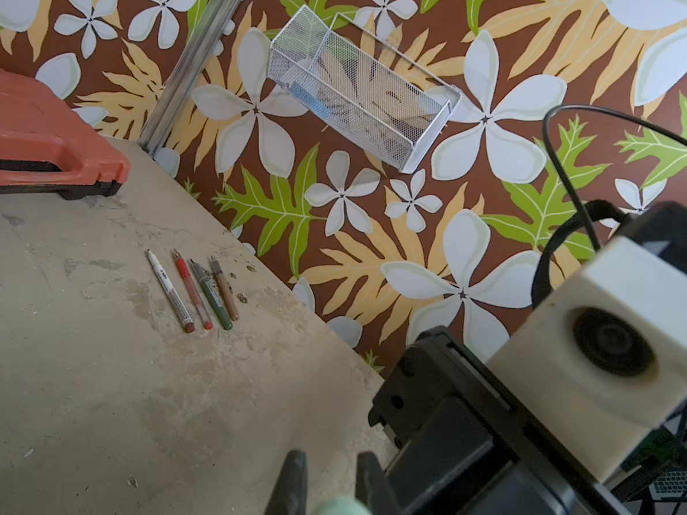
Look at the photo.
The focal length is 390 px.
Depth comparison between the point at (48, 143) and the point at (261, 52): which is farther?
From the camera's viewpoint, the farther of the point at (48, 143) and the point at (261, 52) is the point at (261, 52).
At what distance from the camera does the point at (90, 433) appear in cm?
Relative to the camera, the point at (90, 433) sits at a depth of 28 centimetres.
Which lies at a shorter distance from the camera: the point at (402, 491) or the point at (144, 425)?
In this photo, of the point at (402, 491) and the point at (144, 425), the one closer to the camera is the point at (402, 491).
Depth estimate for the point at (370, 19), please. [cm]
The point at (370, 19) has a depth from the camera of 66 centimetres.
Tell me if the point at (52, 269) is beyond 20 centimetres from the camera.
yep
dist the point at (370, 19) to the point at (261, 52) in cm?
The distance from the point at (370, 19) to the point at (261, 52) is 21 centimetres.
